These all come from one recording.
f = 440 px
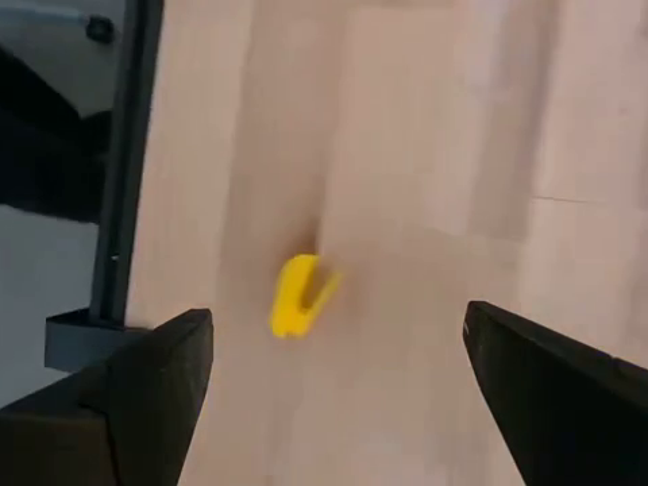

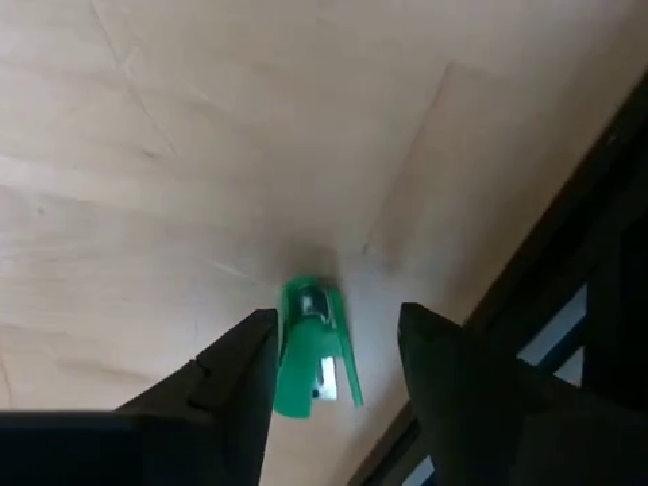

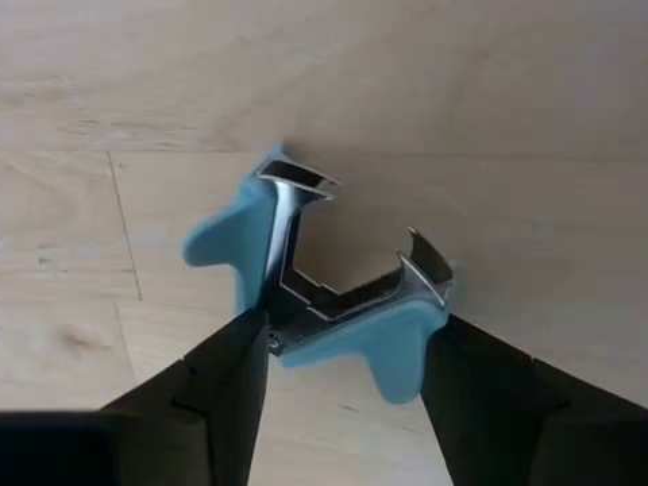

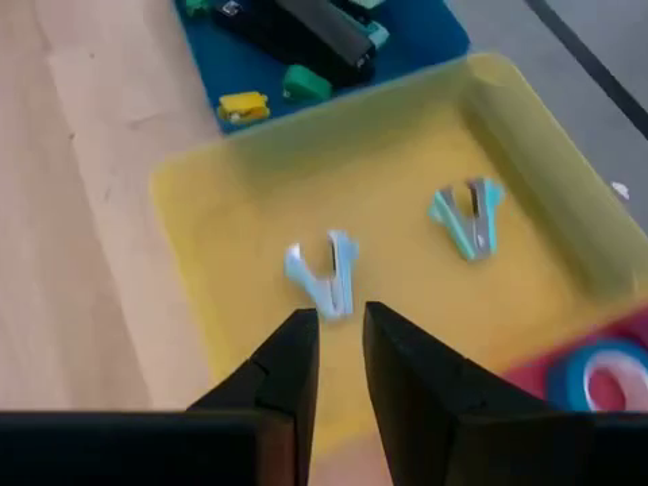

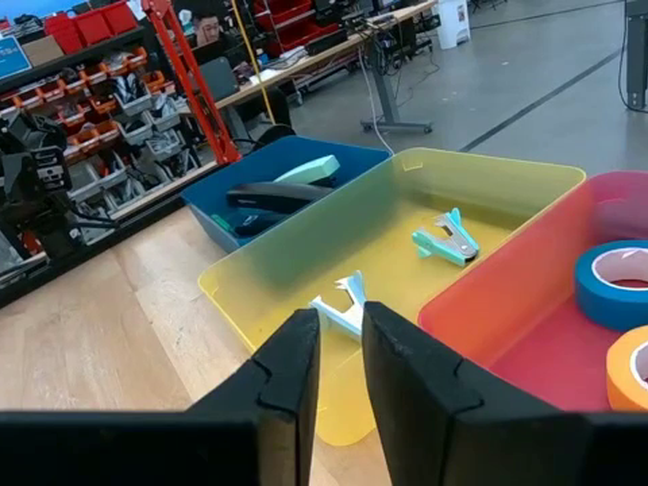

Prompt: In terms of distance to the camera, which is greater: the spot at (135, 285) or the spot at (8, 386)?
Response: The spot at (135, 285)

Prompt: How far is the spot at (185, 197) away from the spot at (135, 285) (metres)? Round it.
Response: 0.13 m

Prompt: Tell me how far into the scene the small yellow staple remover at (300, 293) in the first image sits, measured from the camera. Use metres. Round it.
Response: 0.19 m

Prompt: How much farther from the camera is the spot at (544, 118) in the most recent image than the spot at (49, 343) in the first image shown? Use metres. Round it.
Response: 2.57 m

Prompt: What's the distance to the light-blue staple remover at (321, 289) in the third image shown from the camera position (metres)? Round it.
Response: 0.10 m

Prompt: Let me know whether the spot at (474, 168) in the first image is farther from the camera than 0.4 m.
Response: No

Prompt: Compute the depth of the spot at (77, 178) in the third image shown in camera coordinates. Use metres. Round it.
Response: 0.11 m

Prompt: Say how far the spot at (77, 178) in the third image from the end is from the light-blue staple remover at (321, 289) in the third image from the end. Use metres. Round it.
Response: 0.07 m

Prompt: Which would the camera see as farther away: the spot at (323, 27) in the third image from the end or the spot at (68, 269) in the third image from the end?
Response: The spot at (68, 269) in the third image from the end

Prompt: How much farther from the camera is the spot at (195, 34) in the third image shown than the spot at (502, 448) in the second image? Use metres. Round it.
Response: 0.03 m

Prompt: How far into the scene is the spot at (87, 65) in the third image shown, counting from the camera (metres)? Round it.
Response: 0.10 m

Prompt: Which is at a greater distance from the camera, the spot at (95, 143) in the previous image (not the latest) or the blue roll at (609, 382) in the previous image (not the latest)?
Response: The spot at (95, 143) in the previous image (not the latest)

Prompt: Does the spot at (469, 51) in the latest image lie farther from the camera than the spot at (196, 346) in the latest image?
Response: Yes

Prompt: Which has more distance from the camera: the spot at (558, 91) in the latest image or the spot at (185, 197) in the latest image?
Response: The spot at (558, 91) in the latest image

